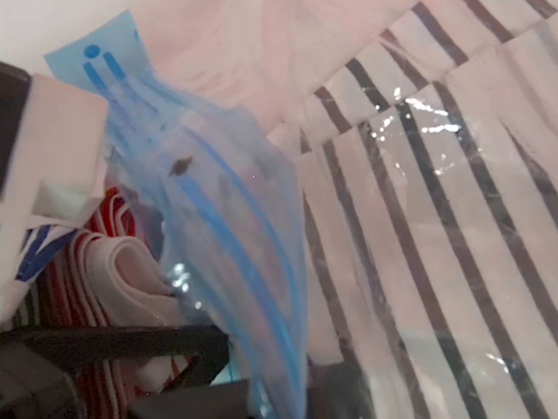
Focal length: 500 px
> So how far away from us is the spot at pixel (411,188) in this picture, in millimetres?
Approximately 210 millimetres.
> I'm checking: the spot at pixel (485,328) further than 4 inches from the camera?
Yes
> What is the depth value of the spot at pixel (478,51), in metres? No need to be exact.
0.21 metres, roughly.
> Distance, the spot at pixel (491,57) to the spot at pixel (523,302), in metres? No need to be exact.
They're about 0.09 metres apart.
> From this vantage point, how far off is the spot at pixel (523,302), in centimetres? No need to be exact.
Maybe 19 centimetres.
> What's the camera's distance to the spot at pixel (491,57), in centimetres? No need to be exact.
I'd estimate 20 centimetres.
